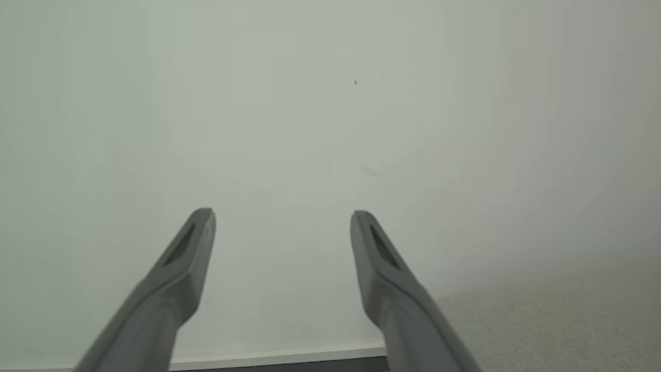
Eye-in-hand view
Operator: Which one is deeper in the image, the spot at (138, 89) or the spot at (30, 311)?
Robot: The spot at (30, 311)
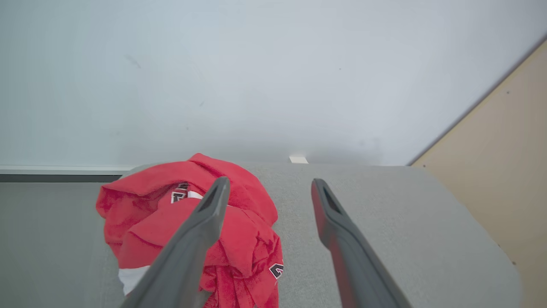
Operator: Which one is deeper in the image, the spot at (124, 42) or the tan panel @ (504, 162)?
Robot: The tan panel @ (504, 162)
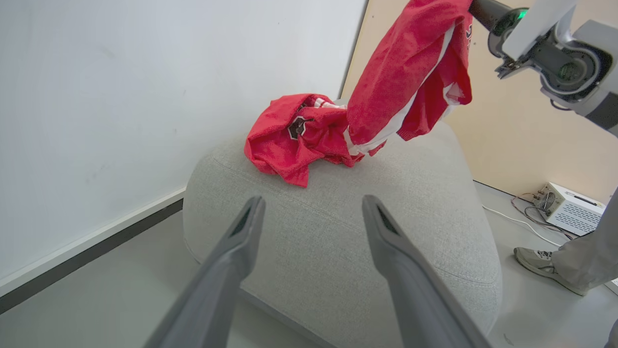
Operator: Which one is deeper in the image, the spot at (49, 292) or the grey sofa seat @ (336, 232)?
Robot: The spot at (49, 292)
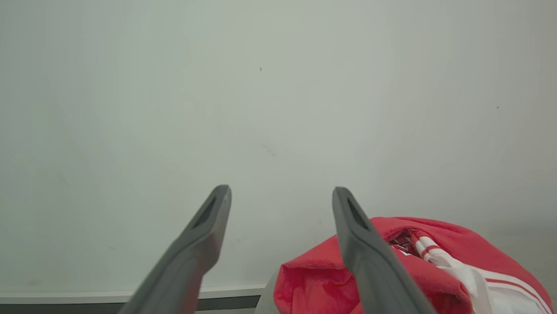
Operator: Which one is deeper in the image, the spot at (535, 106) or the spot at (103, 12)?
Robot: The spot at (535, 106)
